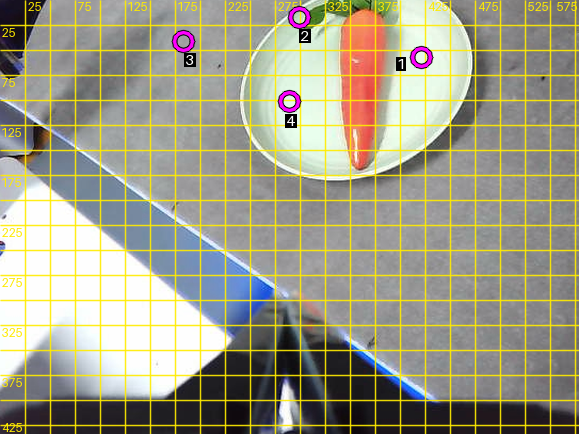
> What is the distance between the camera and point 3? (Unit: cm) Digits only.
52.2
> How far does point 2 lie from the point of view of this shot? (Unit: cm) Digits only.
46.4
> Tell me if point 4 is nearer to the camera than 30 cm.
no
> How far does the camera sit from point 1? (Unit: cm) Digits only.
41.8
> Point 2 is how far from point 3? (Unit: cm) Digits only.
13.7
